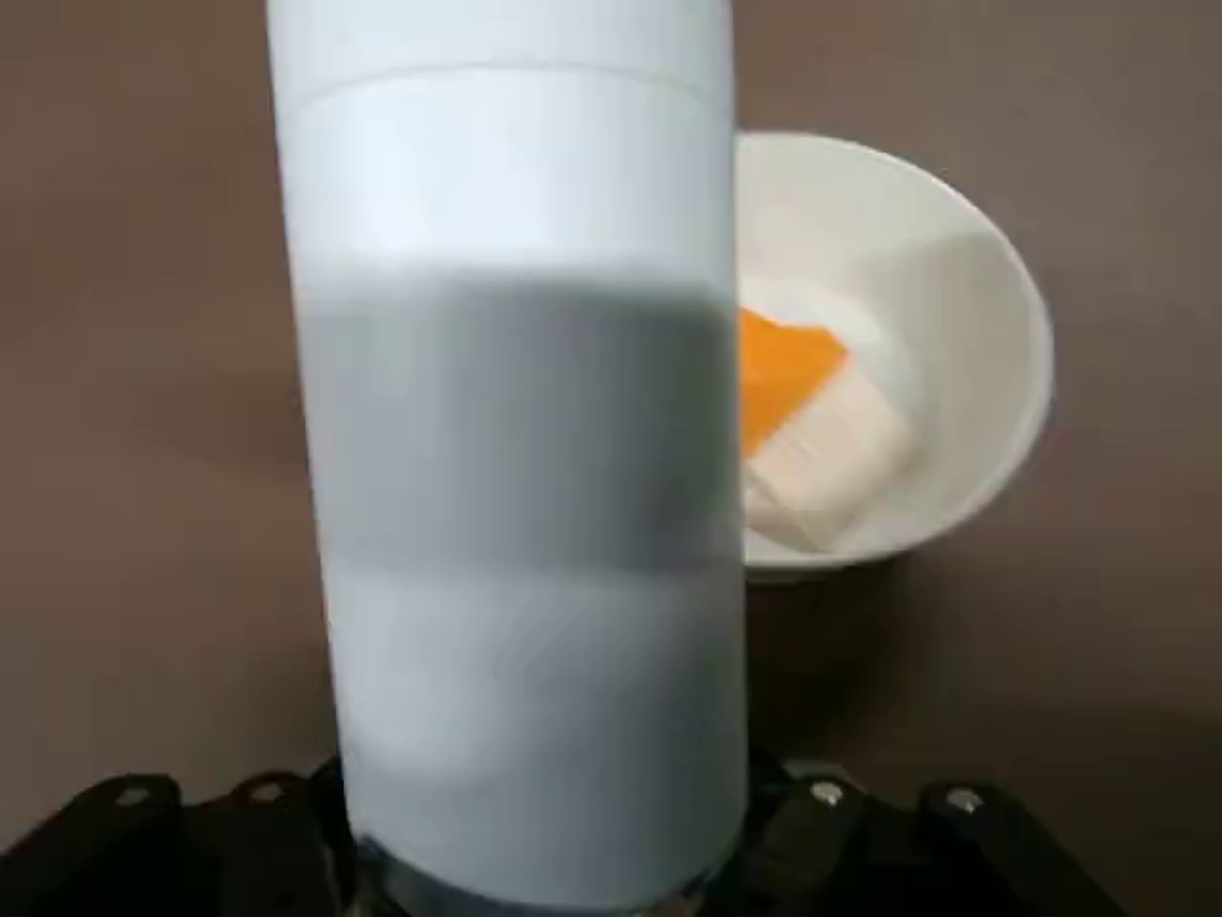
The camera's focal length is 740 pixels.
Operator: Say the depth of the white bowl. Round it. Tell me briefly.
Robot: Somewhere near 20cm.
